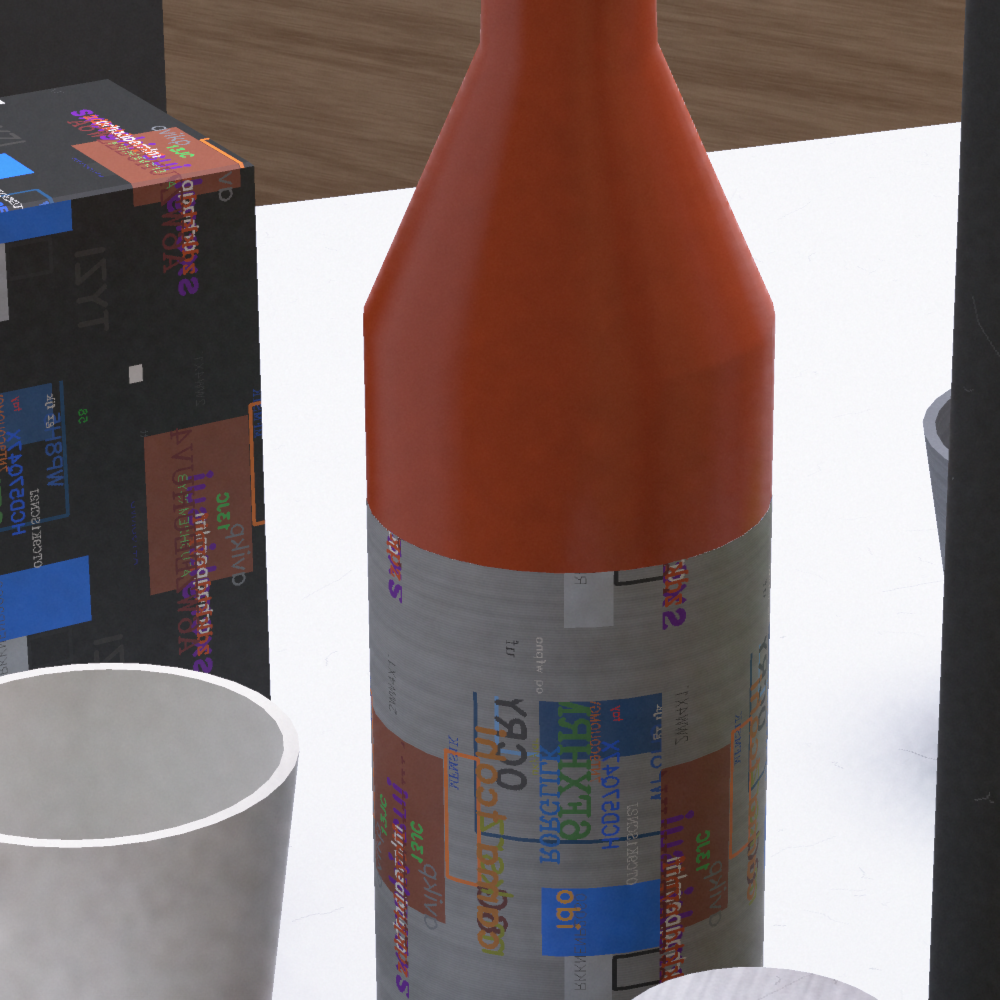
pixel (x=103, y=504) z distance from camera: 87.5 centimeters.
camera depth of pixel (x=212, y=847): 78.4 centimeters.
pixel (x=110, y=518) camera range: 87.7 centimeters.
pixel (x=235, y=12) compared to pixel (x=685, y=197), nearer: Pixel (x=685, y=197).
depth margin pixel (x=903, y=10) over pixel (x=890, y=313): 209.7 centimeters.
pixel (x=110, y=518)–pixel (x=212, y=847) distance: 11.5 centimeters.
